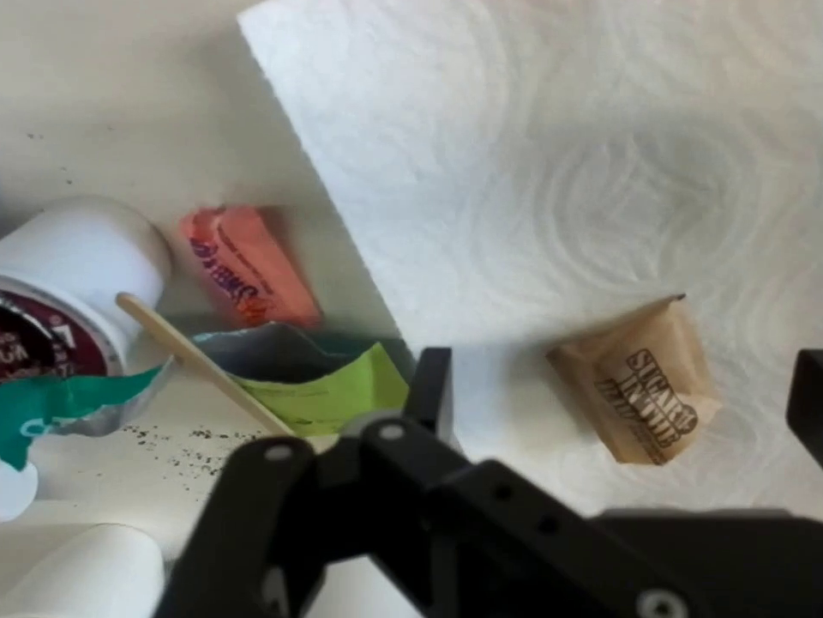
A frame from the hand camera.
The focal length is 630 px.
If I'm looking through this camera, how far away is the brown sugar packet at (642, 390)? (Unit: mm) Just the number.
199
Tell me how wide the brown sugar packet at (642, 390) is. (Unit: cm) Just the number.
4
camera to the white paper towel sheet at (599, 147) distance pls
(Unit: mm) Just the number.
164
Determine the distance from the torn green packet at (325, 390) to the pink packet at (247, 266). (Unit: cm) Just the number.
4
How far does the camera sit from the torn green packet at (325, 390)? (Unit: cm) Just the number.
19
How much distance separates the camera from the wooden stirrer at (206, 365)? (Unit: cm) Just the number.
18
